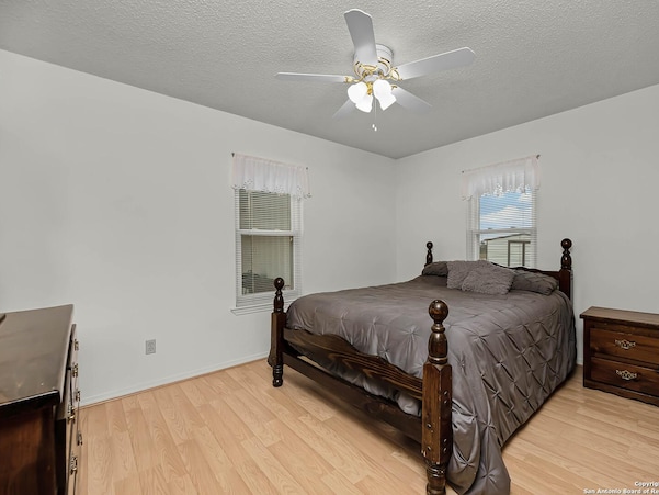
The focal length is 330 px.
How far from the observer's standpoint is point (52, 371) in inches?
33.4

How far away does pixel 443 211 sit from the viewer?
164 inches

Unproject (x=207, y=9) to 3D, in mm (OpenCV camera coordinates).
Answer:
(-654, -1280, 1765)

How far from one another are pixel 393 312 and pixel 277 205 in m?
1.99

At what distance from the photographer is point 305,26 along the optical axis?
188 cm

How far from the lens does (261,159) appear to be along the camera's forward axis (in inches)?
132

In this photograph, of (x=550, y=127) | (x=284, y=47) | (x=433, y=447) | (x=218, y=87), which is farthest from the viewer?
(x=550, y=127)

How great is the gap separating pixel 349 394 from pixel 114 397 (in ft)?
6.14

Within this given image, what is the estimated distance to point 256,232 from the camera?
3402 millimetres

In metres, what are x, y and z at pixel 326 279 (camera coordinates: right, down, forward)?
(-0.04, 0.38, 3.95)

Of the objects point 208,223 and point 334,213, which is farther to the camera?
point 334,213

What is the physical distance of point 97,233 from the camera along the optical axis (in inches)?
98.1

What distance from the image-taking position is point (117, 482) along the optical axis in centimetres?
168

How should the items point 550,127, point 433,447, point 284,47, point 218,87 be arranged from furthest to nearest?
point 550,127
point 218,87
point 284,47
point 433,447

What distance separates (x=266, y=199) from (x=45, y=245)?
1.85 metres

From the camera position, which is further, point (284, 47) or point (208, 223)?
point (208, 223)

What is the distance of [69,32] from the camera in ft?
6.49

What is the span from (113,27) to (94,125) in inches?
33.0

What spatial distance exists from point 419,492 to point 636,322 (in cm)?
209

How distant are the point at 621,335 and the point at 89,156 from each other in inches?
166

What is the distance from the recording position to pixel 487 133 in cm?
372

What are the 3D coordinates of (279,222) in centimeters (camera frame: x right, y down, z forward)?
(-55, -28, 361)

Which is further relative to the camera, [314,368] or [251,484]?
[314,368]
